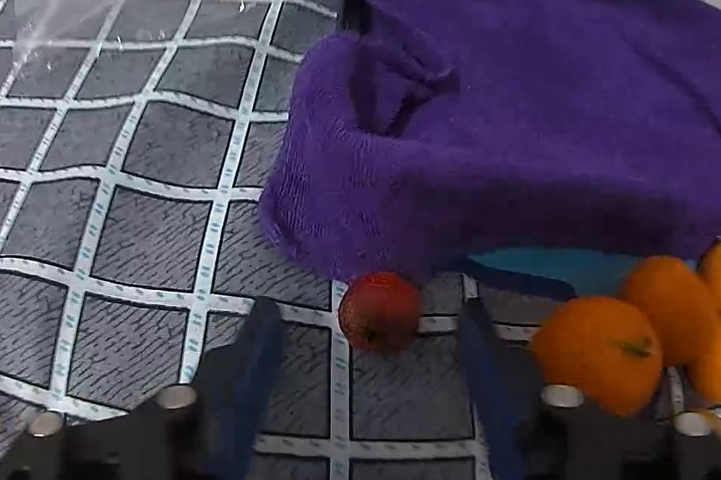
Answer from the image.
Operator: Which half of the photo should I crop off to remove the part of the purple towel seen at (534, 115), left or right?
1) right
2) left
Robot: 1) right
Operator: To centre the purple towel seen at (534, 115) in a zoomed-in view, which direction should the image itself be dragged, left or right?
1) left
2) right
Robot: 1) left
